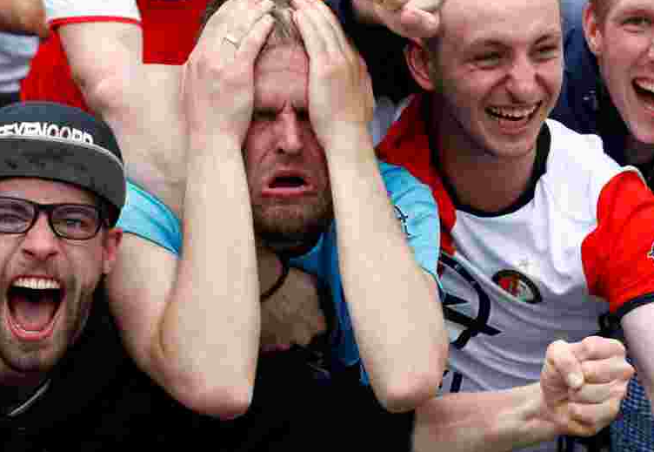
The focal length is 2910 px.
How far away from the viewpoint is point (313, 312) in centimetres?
630

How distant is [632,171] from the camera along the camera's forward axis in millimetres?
6781

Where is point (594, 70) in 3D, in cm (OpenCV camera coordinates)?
(71, -41, 773)

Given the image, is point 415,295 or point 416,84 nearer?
point 415,295

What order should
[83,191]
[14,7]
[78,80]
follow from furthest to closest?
1. [14,7]
2. [78,80]
3. [83,191]

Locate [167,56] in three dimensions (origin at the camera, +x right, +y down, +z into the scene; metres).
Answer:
(-0.40, -0.42, 7.29)

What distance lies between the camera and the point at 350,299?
19.0 feet

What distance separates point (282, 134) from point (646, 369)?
0.91 meters

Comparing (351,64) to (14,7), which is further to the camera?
(14,7)

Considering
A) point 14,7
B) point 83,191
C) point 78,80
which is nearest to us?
point 83,191

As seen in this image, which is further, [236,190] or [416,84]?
[416,84]

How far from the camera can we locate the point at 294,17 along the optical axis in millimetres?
6227

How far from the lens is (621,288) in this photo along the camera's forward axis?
631 centimetres

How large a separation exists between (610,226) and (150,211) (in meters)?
1.08

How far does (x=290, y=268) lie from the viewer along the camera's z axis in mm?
6337

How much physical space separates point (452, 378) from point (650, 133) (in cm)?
99

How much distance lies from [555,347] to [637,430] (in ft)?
6.06

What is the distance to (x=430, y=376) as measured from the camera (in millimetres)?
5718

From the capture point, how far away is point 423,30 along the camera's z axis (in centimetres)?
574

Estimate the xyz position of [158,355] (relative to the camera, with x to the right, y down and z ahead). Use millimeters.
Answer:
(-329, 253, 5692)

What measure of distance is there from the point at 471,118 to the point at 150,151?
31.2 inches

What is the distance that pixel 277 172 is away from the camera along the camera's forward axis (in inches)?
238

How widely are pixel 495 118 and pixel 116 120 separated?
0.87 m
